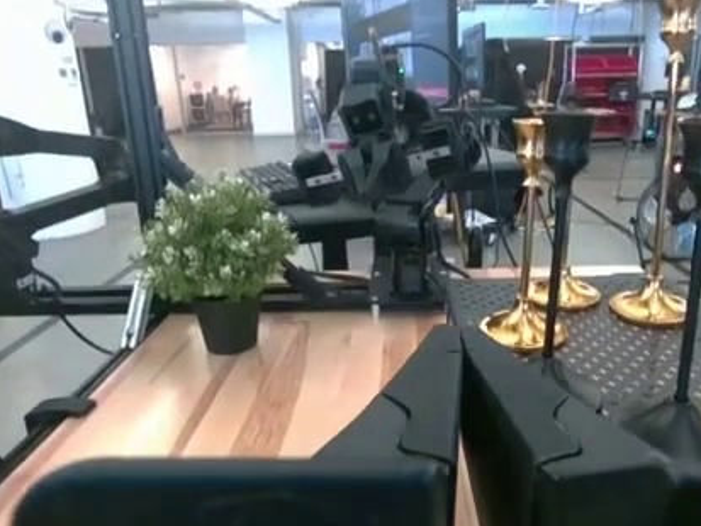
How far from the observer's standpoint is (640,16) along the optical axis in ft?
15.804

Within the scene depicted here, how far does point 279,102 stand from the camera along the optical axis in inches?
189.42

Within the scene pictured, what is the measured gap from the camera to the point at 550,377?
1.041 feet

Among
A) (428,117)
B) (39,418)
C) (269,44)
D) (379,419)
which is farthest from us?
(269,44)

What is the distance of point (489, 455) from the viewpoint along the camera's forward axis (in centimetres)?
7.5

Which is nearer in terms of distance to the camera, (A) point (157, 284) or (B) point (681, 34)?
(B) point (681, 34)

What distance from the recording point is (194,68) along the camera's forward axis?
186.08 inches

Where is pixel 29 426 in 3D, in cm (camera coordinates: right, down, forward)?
(-32.8, 16.8, 60.3)

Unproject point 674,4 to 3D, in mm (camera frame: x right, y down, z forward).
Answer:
(232, -186, 368)

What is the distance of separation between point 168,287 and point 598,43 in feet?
17.722

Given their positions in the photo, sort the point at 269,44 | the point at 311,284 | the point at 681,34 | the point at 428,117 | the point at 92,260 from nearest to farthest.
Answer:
the point at 681,34 < the point at 428,117 < the point at 311,284 < the point at 92,260 < the point at 269,44

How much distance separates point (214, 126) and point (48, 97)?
1.364 metres

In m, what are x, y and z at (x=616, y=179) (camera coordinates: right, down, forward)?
(2.462, -0.776, 4.846)

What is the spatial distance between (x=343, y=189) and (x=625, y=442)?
60.1cm

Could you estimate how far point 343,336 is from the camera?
29.49 inches

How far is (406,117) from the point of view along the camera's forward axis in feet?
2.200

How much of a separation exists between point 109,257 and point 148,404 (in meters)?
3.160

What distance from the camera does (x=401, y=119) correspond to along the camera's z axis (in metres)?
0.661

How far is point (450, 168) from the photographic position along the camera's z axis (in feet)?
2.040

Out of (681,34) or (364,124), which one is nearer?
(681,34)

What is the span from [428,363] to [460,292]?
1.425ft

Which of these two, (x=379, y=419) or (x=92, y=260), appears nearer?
(x=379, y=419)

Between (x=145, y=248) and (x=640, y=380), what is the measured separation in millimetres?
538
